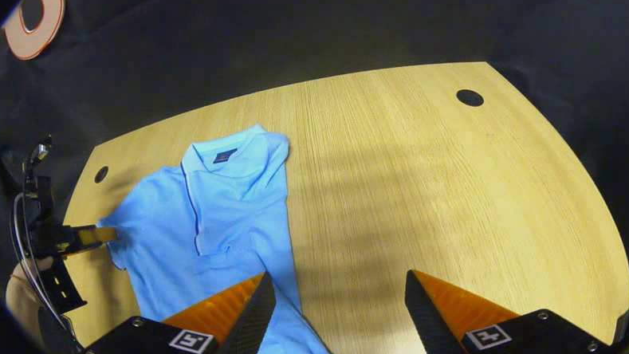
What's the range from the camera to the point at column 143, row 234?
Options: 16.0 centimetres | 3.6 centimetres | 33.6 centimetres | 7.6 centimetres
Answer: 33.6 centimetres
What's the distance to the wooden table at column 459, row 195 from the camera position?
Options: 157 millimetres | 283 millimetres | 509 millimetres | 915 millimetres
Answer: 283 millimetres
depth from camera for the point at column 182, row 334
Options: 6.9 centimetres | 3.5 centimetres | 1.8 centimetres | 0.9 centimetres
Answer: 6.9 centimetres
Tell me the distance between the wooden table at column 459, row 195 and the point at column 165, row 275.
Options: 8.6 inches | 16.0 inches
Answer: 16.0 inches
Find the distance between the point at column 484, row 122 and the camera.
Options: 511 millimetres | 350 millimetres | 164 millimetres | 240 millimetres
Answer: 350 millimetres
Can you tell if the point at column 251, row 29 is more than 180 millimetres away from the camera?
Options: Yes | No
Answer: Yes
